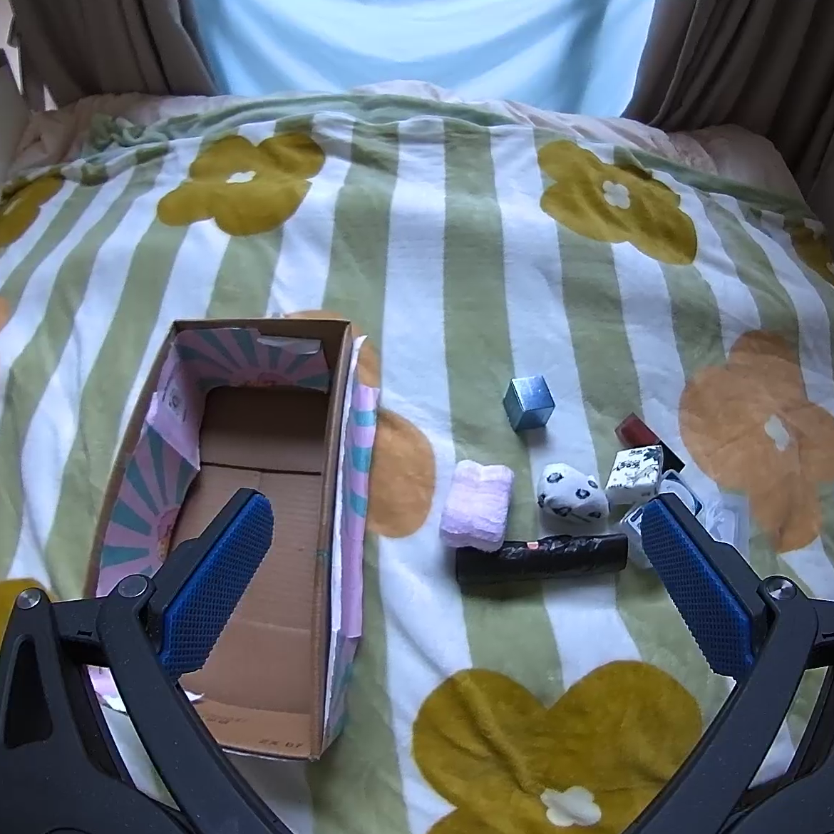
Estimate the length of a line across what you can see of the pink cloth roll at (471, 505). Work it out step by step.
True span ≈ 5.2 cm
Edge pixels: (446, 501), (508, 511)
Apparent span = √((508 - 446)² + (511 - 501)²) = 63 px
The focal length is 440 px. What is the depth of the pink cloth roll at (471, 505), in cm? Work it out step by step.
Depth = focal length · true span / apparent span = 440 · 5.2 / 63 = 36.3 cm
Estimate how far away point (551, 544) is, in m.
0.352
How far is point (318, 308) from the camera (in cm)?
49.1
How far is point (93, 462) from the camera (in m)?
0.334
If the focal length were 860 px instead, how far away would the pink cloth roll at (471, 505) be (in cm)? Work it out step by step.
Depth = focal length · true span / apparent span = 860 · 5.2 / 63 = 71.0 cm
